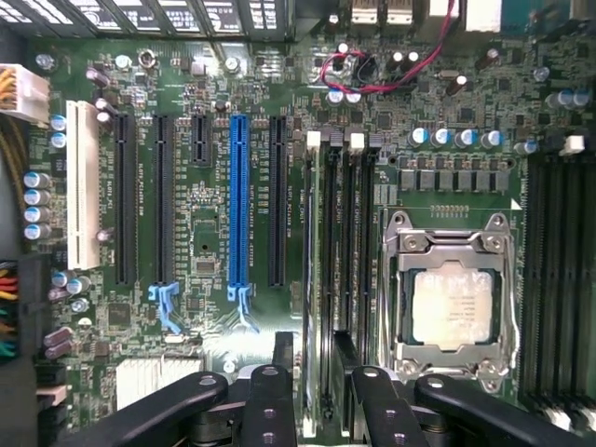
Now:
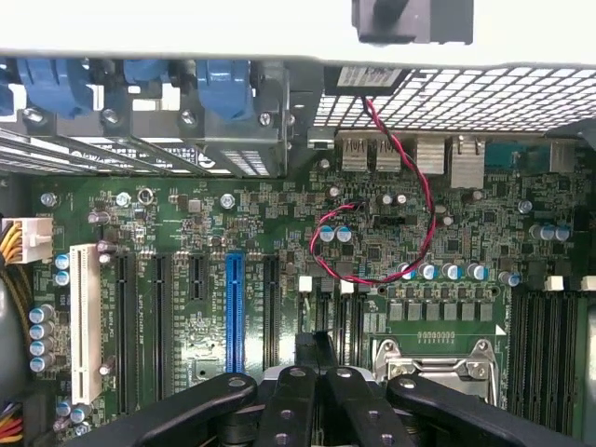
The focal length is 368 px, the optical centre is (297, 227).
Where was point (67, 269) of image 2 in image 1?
[64, 130]
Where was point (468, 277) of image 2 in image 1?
[483, 147]
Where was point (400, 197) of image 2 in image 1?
[412, 55]
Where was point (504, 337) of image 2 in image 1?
[520, 212]
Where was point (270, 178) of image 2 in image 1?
[277, 40]
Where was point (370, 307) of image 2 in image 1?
[380, 178]
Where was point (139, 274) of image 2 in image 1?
[139, 141]
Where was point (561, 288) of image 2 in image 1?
[580, 148]
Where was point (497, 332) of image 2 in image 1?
[513, 207]
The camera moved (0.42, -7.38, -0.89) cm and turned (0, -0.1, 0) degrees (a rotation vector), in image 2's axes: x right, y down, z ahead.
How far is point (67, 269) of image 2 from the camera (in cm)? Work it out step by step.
In image 1: (64, 130)
Lens distortion: small
Corrected for the turn = (64, 130) rotated by (0, 0.1, 0) degrees = (65, 130)
Shift in y = 130 - 269 = -139 px
Pixels from centre = 130 - 227 = -97 px
Depth = (focal length * move down - pixels from centre * move ahead) / shift = (368 * (-7.38) - (-97) * (-0.89)) / (-139) = (-2715.84 - 86.33) / (-139) = -2802.17 / (-139) = 20.2 cm
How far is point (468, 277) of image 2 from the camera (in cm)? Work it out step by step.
In image 1: (483, 147)
Lens distortion: small
Corrected for the turn = (483, 147) rotated by (0, 0.1, 0) degrees = (484, 147)
Shift in y = 147 - 277 = -130 px
Pixels from centre = 147 - 227 = -80 px
Depth = (focal length * move down - pixels from centre * move ahead) / shift = (368 * (-7.38) - (-80) * (-0.89)) / (-130) = (-2715.84 - 71.2) / (-130) = -2787.04 / (-130) = 21.4 cm
